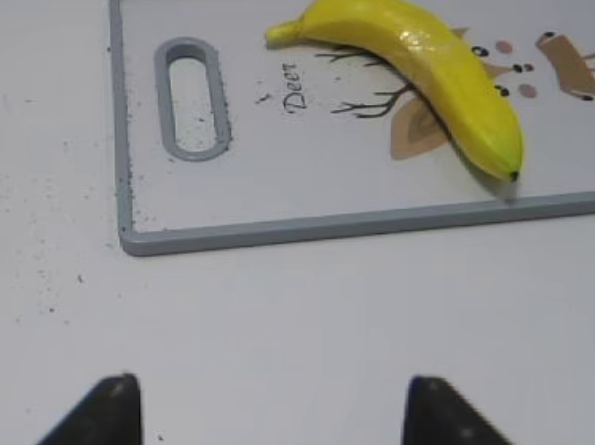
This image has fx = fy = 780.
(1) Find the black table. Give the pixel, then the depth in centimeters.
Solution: I can't answer that: there isn't a black table in the photo.
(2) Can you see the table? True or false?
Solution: true
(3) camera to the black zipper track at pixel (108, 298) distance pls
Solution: I can't answer that: there isn't a black zipper track in the photo.
